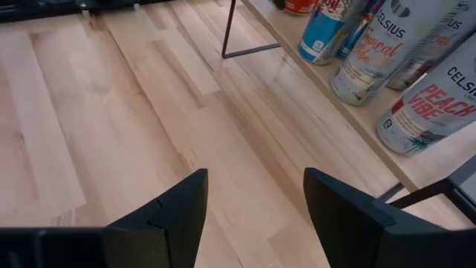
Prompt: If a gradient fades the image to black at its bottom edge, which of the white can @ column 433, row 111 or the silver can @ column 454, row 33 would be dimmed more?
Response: The white can

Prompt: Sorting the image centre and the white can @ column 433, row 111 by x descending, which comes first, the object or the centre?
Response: The object

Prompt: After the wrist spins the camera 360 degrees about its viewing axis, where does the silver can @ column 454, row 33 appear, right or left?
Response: Right

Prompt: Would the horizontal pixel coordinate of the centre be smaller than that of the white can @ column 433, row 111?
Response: Yes

